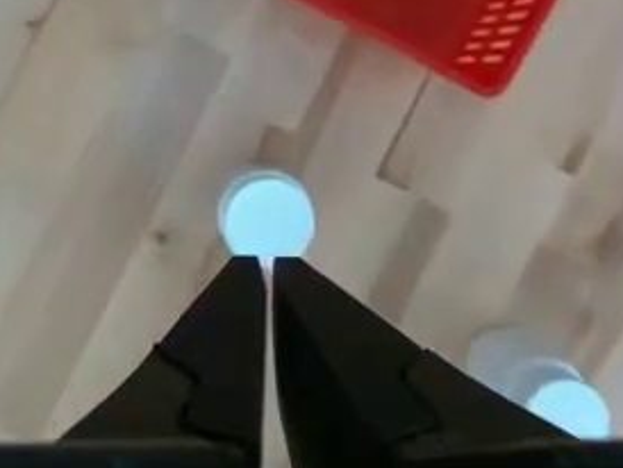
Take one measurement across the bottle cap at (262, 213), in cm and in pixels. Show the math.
Physical size ≈ 3.8 cm
Endpoints: (219, 213), (314, 213)
Size in pixels = 314 - 219 = 95 px
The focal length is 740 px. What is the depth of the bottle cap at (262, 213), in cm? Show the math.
Depth = focal length · physical size / size in pixels = 740 · 3.8 / 95 = 29.6 cm
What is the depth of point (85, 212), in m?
0.365
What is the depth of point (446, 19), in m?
0.354
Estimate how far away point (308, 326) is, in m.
0.084
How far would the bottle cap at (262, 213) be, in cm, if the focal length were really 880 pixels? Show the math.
Depth = focal length · physical size / size in pixels = 880 · 3.8 / 95 = 35.2 cm
